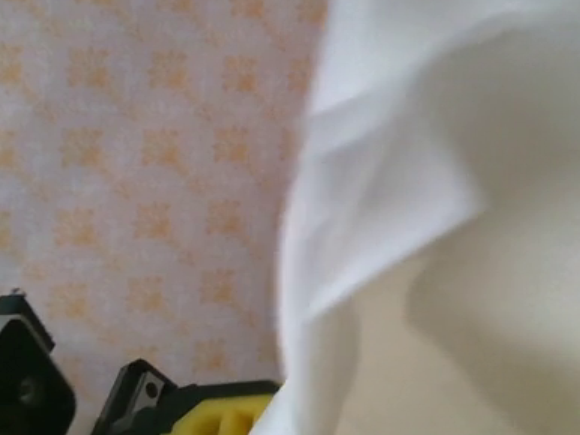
How far does the camera sit from pixel (203, 297)? Round it. Answer: 78 centimetres.
Range to pixel (187, 399)? Round it. Answer: Somewhere near 19 centimetres.
Find the depth of pixel (196, 158). Round it. Answer: The camera is 76 centimetres from pixel (196, 158).
What's the range from the camera to pixel (87, 18)? Round it. Answer: It's about 70 centimetres away.
Distance of pixel (164, 146) from the lens? Round it. Answer: Somewhere near 74 centimetres.
If you measured straight from pixel (187, 399) to pixel (196, 158) with a ruler, what would you get? Round it. Answer: roughly 59 centimetres
Is pixel (93, 381) more than 30 centimetres from where the picture was taken? Write 1 for yes and 0 for no. Answer: 1
Distance from camera to pixel (36, 167): does it exceed 100 centimetres? Write 1 for yes and 0 for no. Answer: 0
